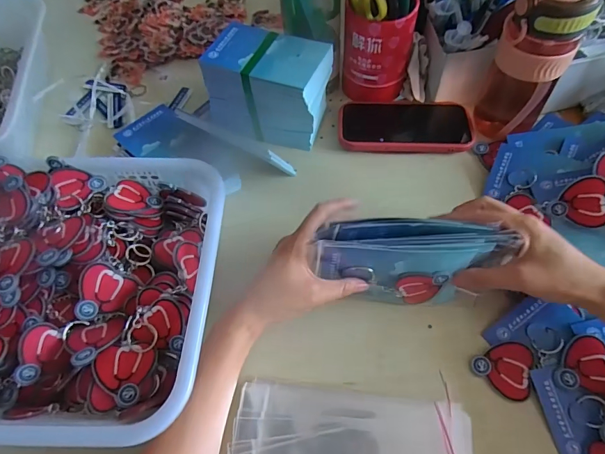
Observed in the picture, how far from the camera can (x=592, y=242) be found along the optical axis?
15.45 inches

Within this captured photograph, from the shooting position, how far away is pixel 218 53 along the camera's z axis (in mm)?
462

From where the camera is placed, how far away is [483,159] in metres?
0.490

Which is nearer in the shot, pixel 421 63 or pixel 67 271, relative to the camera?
pixel 67 271

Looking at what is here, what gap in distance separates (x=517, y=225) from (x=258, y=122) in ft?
1.040

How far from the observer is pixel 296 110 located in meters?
0.471

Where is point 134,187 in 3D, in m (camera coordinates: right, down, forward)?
(-0.183, -0.043, 0.425)

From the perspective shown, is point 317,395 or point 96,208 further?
point 96,208

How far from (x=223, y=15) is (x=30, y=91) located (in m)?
0.335

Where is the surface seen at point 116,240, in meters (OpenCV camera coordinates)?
(-0.188, 0.014, 0.393)

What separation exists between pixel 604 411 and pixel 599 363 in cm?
4.0

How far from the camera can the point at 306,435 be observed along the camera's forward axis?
0.346 metres

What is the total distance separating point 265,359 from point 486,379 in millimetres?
204

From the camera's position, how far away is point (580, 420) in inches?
12.98

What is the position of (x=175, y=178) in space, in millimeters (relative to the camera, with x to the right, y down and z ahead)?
(-138, -53, 424)

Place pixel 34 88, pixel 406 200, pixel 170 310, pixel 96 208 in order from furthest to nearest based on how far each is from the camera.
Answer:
pixel 34 88, pixel 406 200, pixel 96 208, pixel 170 310

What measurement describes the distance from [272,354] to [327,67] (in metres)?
0.334

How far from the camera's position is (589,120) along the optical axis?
1.598 feet

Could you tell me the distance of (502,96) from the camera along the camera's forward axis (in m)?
0.477

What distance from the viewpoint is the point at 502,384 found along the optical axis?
0.350m

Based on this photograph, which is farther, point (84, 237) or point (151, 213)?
point (151, 213)

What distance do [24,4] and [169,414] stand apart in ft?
2.398

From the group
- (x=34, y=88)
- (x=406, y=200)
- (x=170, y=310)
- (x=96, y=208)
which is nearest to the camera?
(x=170, y=310)
